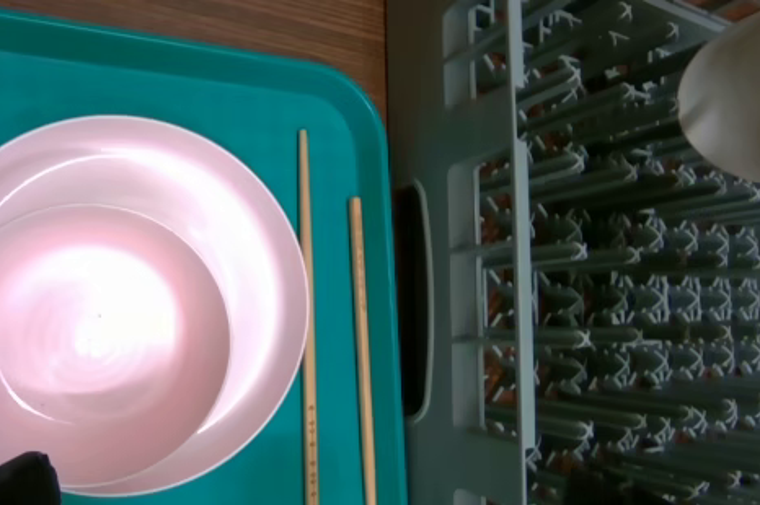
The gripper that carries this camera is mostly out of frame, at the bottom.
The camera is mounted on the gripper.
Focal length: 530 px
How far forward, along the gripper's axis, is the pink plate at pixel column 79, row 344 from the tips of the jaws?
About 15.3 cm.
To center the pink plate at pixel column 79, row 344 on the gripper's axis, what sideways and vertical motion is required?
Left 11.5 cm, down 6.5 cm.
